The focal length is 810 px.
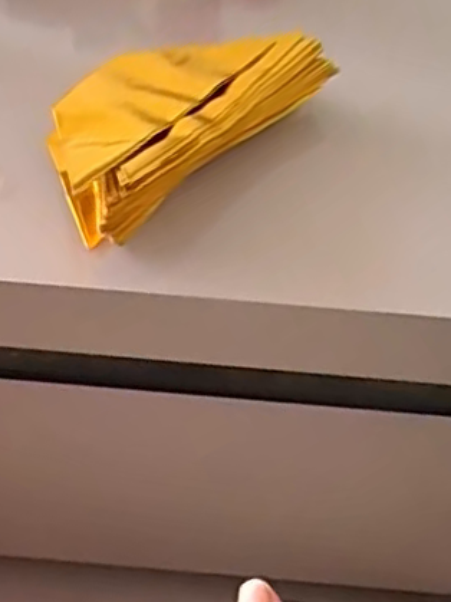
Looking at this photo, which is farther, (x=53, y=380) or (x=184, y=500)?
(x=184, y=500)

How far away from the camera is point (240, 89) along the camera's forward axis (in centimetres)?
55.0

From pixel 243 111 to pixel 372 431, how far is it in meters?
0.232

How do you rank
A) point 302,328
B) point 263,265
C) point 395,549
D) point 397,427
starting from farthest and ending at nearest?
point 395,549
point 263,265
point 397,427
point 302,328

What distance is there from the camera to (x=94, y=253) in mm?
501

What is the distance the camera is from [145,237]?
21.30 inches

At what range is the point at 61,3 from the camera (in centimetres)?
86.2

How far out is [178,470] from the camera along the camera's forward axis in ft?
1.911

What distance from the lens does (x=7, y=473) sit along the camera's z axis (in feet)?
1.885

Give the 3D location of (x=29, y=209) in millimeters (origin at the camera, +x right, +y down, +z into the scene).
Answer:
(-125, -58, 509)

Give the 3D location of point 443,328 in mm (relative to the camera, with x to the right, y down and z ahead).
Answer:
(130, 17, 488)

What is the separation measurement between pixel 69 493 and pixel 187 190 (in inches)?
9.51

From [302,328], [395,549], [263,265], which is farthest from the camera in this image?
[395,549]

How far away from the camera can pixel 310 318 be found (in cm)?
48.2

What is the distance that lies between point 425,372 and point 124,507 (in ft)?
0.830

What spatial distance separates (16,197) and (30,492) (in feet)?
0.737

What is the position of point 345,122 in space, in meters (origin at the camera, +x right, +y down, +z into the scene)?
(0.095, -0.141, 0.653)

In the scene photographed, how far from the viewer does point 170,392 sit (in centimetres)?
52.7

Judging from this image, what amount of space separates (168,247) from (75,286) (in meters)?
0.100

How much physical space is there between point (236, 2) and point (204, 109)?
30.6cm

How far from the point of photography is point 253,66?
1.854 feet

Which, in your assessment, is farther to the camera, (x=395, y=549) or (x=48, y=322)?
(x=395, y=549)

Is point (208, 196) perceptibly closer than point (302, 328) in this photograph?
No
